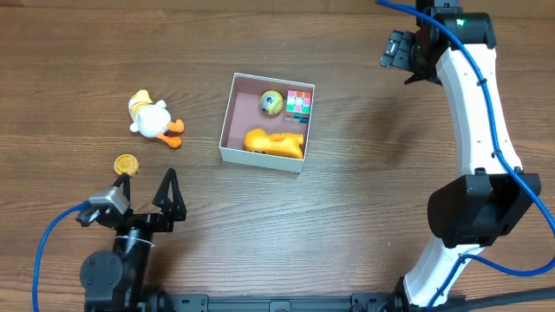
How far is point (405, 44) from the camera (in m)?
0.719
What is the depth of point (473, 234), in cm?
51.9
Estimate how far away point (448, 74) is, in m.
0.535
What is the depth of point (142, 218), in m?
0.613
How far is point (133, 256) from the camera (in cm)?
60.9
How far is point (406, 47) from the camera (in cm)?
71.9
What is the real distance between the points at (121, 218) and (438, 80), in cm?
59.3
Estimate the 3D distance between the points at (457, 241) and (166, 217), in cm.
44.4
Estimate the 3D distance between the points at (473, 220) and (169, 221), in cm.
45.5
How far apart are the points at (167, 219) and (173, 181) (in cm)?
6.4
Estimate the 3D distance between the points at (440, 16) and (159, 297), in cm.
62.9
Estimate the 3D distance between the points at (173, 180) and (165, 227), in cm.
8.0
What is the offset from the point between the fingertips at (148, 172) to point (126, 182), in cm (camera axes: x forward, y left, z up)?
1.3, 4.5, -1.9
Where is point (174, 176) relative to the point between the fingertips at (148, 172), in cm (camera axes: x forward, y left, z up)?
-1.8, -5.0, -0.7
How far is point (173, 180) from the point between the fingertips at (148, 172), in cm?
5.7
